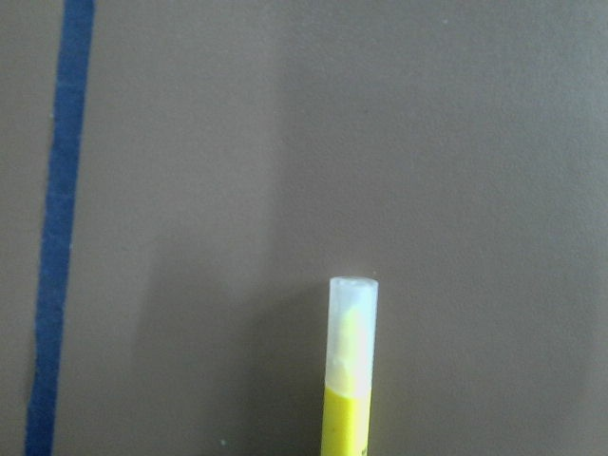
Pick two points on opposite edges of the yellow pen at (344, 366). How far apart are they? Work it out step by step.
Physical size ~ 1.5 cm
Edges: (326, 365), (372, 368)
Size in pixels = sqrt((372 - 326)**2 + (368 - 365)**2) = 46 px
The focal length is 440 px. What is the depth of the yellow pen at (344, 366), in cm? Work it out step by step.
Distance from the camera = focal length * physical size / size in pixels = 440 * 1.5 / 46 = 14.3 cm
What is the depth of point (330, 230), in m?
0.15
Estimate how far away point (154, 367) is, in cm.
15.3
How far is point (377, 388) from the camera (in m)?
0.15
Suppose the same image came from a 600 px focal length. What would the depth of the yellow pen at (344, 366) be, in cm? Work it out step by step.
Distance from the camera = focal length * physical size / size in pixels = 600 * 1.5 / 46 = 19.6 cm
